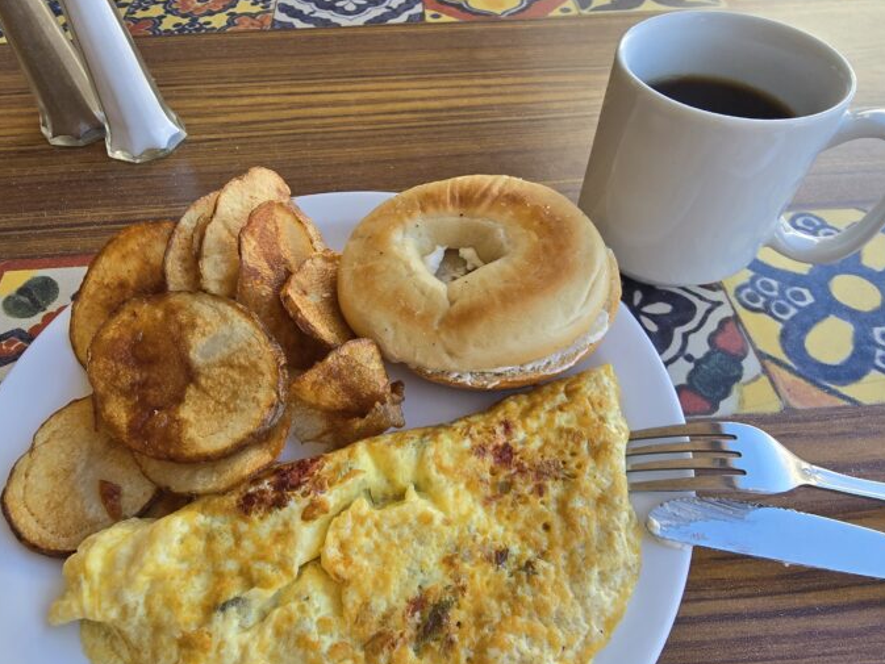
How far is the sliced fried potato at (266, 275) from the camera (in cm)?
31.2
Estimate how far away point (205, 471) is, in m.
0.281
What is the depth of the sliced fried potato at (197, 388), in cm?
27.8
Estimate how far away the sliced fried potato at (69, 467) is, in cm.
28.0
